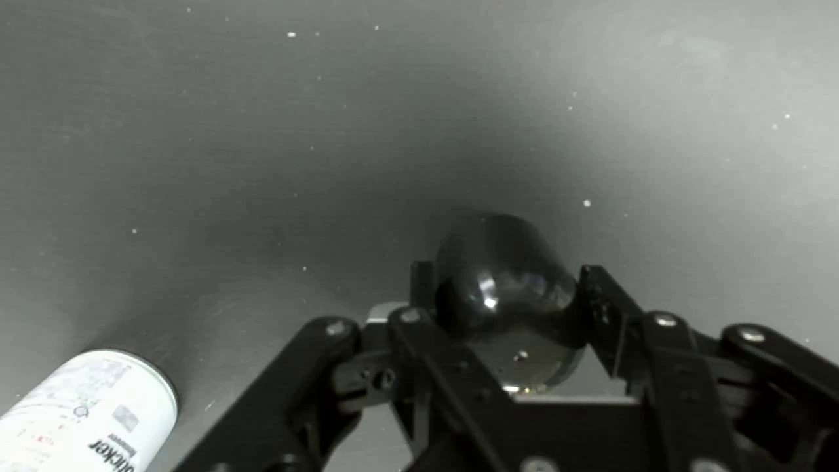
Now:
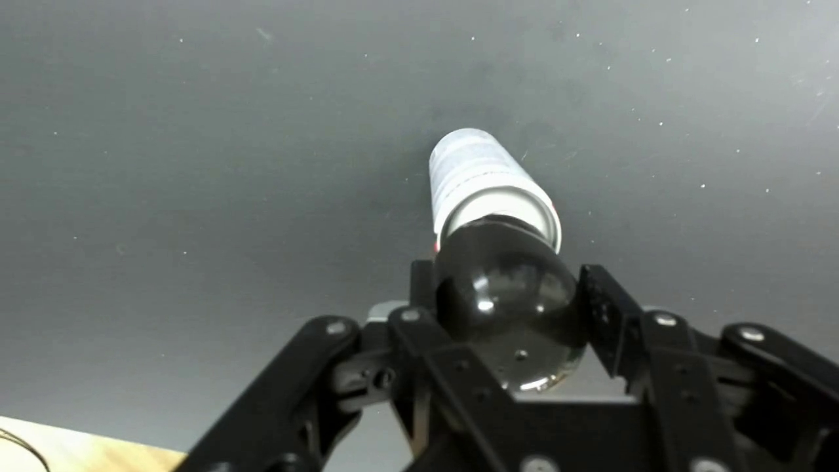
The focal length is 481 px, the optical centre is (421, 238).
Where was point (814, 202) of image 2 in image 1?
out of view
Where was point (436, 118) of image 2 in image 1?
[69, 323]
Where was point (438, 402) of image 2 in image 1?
on the gripper
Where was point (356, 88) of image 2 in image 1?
out of view
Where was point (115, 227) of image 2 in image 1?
out of view
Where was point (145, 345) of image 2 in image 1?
out of view
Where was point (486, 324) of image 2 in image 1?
moved
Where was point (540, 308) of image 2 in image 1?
moved
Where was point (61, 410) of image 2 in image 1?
out of view
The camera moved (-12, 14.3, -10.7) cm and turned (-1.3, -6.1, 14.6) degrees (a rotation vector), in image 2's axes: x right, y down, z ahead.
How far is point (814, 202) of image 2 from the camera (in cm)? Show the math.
Same point in image 1: out of view, so can't triangulate
Depth by eye ≈ 34.2 cm
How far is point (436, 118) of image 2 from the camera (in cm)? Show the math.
Same point in image 1: (69, 323)
Lens distortion: small
Without the rotation = (69, 323) rotated by (1.3, 6.1, -14.6) degrees = (172, 380)
Shift in x = 172 - 436 = -264 px
Pixels from centre = 172 - 421 = -249 px
Depth = (focal length * move right - pixels from centre * move ahead) / shift = (481 * (-12) - (-249) * (-10.7)) / (-264) = (-5772 - 2664.3) / (-264) = -8436.3 / (-264) = 32.0 cm
